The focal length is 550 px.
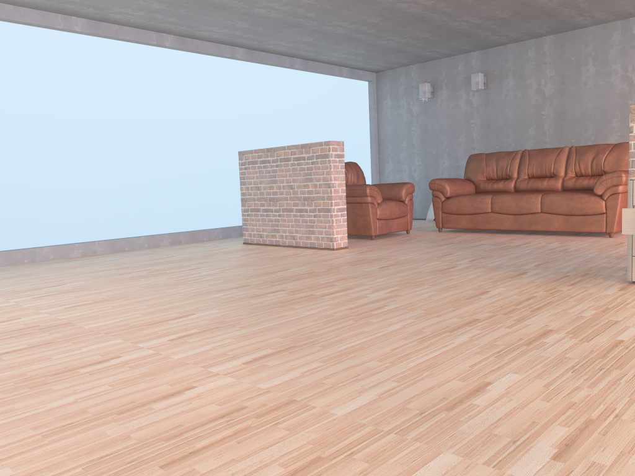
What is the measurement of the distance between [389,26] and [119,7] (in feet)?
9.90

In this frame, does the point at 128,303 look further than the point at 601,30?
No

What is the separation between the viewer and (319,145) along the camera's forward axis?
5351 millimetres

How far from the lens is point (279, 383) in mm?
1810

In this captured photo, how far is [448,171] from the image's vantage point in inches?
335

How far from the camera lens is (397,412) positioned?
155 cm

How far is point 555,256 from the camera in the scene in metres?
4.35

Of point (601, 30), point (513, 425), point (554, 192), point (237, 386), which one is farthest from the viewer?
point (601, 30)

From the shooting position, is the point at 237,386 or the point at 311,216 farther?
the point at 311,216

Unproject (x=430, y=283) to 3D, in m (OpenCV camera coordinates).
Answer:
(0.71, 0.29, 3.44)

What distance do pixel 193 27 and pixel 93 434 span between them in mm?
5601

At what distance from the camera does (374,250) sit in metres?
5.25

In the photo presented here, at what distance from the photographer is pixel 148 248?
20.8 ft

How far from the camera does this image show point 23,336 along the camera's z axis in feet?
8.41

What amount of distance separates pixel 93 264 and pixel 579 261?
414cm

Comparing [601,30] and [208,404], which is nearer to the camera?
[208,404]

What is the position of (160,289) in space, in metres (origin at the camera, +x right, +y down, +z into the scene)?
(-1.05, 0.34, 3.66)

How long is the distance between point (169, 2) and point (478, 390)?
4971 millimetres

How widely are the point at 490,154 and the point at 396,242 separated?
85.6 inches

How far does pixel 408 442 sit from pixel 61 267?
174 inches

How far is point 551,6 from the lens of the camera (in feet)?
19.7

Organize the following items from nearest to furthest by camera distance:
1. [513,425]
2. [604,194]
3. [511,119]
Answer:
[513,425], [604,194], [511,119]

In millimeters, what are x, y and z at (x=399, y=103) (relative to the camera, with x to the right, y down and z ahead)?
(1343, -2195, 8991)
